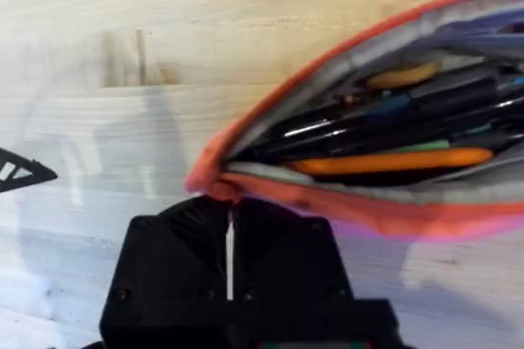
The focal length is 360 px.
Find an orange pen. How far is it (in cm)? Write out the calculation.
Pixel: (392, 160)
Opposite edges: (291, 168), (492, 154)
Span in the image = √((492 − 291)² + (168 − 154)²) = 201 px
Actual span ≈ 10.6 cm
Distance = focal length × actual span ÷ span in the image = 360 × 10.6 ÷ 201 = 19.0 cm
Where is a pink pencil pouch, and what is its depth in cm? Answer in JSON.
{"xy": [377, 207], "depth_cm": 18.0}
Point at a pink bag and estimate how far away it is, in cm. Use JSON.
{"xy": [455, 225], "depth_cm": 18.0}
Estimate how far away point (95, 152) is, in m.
0.32
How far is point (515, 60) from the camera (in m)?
0.18
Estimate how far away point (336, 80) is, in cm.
19.8
